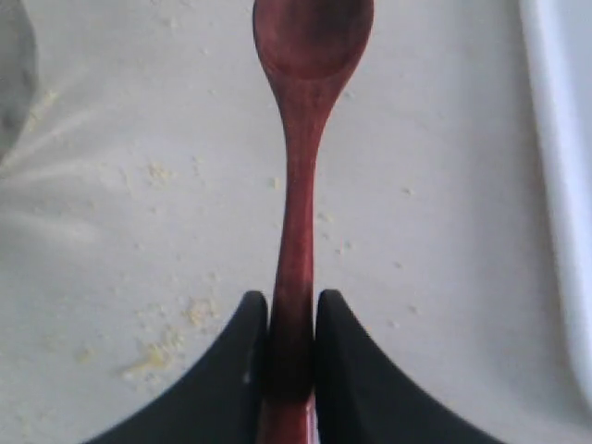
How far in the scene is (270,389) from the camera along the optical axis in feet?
0.32

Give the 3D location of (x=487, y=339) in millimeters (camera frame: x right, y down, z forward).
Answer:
(65, 47, 155)

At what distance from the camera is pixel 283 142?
18.6 cm

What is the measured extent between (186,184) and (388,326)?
0.10 metres

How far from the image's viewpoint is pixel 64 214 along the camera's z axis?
185 millimetres

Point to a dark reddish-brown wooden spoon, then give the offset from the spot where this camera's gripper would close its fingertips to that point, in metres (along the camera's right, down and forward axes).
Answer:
(298, 185), offset (0.001, -0.036, -0.006)

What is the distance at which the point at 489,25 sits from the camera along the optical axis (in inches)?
7.87

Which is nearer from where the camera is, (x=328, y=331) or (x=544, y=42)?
(x=328, y=331)

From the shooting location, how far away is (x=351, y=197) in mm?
177

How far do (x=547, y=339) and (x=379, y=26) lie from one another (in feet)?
0.47

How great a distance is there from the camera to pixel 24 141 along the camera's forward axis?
0.20 meters

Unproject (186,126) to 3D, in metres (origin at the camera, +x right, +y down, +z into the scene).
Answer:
(-0.046, -0.032, 0.195)

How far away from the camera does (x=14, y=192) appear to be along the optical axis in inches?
7.51

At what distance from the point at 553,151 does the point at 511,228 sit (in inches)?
1.38

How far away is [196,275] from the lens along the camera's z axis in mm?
171

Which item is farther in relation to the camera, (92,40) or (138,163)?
(92,40)

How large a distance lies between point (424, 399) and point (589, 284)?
110 millimetres

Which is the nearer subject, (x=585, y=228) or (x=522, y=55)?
(x=585, y=228)
